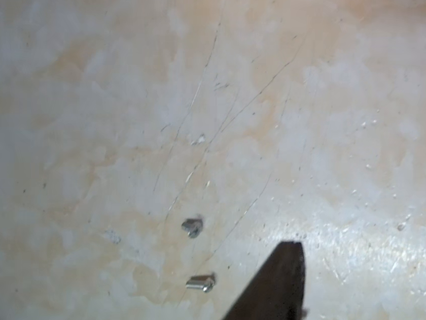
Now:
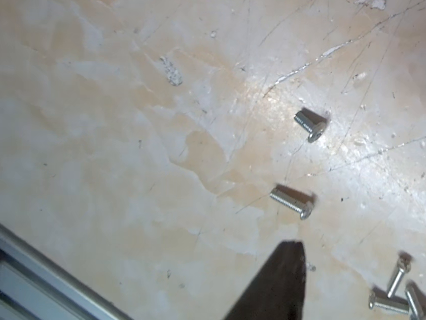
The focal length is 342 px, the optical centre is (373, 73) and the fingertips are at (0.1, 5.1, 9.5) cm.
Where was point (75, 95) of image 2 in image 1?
[66, 280]
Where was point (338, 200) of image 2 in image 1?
[227, 269]
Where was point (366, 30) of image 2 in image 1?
[201, 156]
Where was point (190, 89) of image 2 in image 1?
[126, 241]
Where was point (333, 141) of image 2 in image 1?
[209, 231]
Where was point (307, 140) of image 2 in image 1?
[195, 238]
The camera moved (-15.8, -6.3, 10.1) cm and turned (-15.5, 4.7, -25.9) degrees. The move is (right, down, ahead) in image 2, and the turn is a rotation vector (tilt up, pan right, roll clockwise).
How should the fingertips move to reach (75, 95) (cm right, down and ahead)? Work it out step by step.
In image 1: (66, 280)
Lens distortion: small
With the camera's turn undone = (66, 280) rotated by (15.5, -4.7, 25.9) degrees = (-7, 28)
Shift in x = -7 - 75 = -82 px
Pixels from centre = -7 - 373 = -380 px
Depth = (focal length × move right - pixels from centre × move ahead) / shift = (342 × (-15.8) - (-380) × 10.1) / (-82) = (-5403.6 - (-3838)) / (-82) = -1565.6 / (-82) = 19.1 cm
Right of the camera = (x - centre x) × depth / focal length = (75 - 373) × 19.1 / 342 = -16.6 cm
Down from the camera = (y - centre y) × depth / focal length = (95 - 73) × 19.1 / 342 = 1.2 cm
Offset = (right, down, depth) - fingertips = (-16.6, 1.2, 19.1) - (0.1, 5.1, 9.5) = (-16.7, -3.9, 9.6) cm
Between the fingers? no
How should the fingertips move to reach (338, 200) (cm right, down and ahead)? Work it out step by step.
In image 1: (227, 269)
Lens distortion: small
With the camera's turn undone = (227, 269) rotated by (15.5, -4.7, 25.9) degrees = (158, 86)
Shift in x = 158 - 338 = -180 px
Pixels from centre = 158 - 373 = -215 px
Depth = (focal length × move right - pixels from centre × move ahead) / shift = (342 × (-15.8) - (-215) × 10.1) / (-180) = (-5403.6 - (-2171.5)) / (-180) = -3232.1 / (-180) = 18.0 cm
Right of the camera ≈ -1.8 cm
Down from the camera ≈ 6.2 cm
Offset = (right, down, depth) - fingertips = (-1.8, 6.2, 18.0) - (0.1, 5.1, 9.5) = (-1.9, 1.1, 8.5) cm
Between the fingers? no
